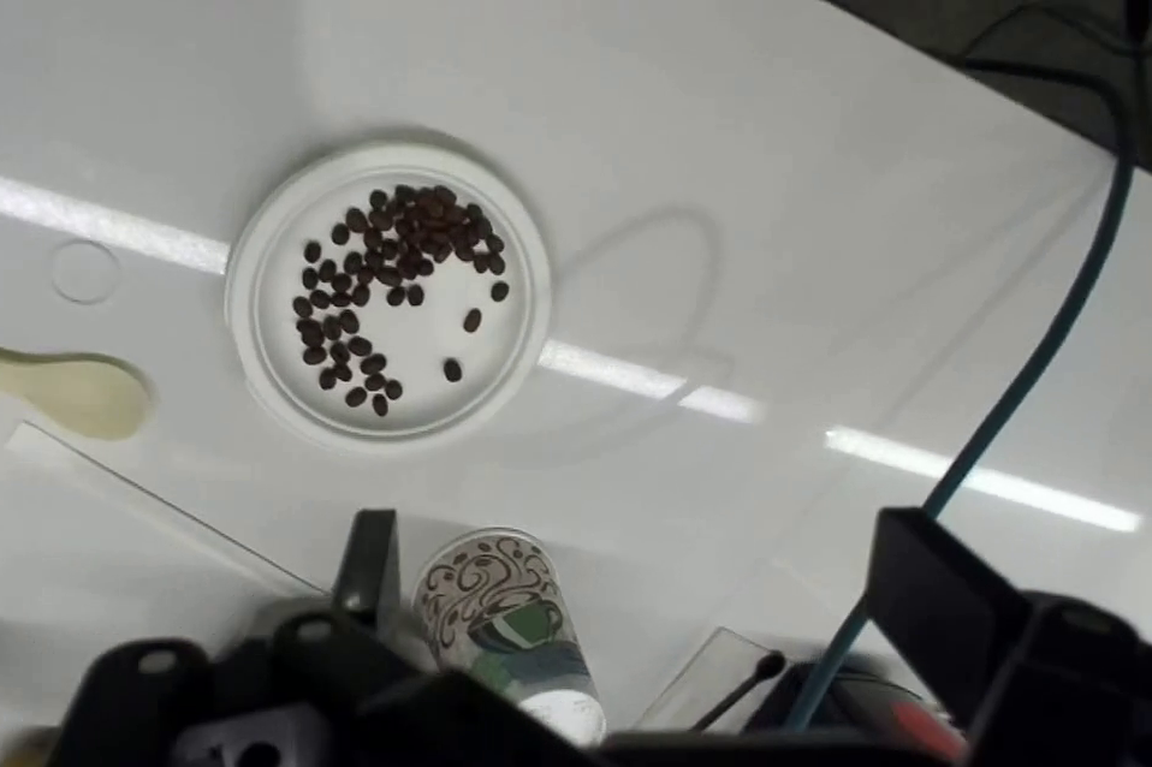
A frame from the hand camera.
Teleop here, how wide is the plate near (420,334) so I can set the jaws? About 14.7 centimeters
For this image, determine the depth of the spoon near (83,388). About 39.7 centimeters
What distance separates the plate near (420,334) from the camera? About 42.7 centimeters
